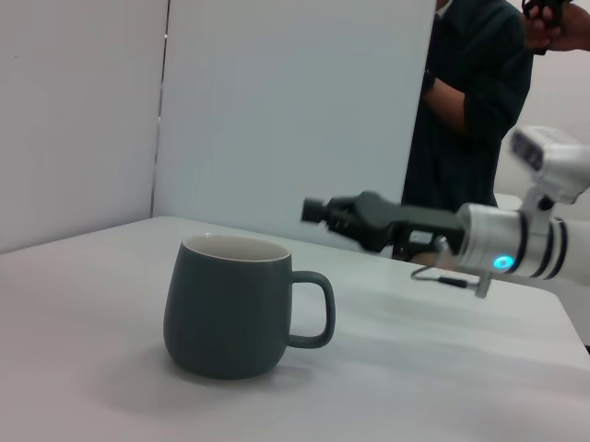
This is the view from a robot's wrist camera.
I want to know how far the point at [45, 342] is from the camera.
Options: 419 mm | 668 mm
419 mm
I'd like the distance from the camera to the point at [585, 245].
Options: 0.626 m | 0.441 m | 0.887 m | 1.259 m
0.441 m
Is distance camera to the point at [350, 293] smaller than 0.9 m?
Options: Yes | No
Yes
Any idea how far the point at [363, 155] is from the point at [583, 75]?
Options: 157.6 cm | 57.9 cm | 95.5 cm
157.6 cm
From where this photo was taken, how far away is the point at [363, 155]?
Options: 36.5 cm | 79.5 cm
79.5 cm
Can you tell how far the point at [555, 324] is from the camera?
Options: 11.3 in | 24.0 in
24.0 in
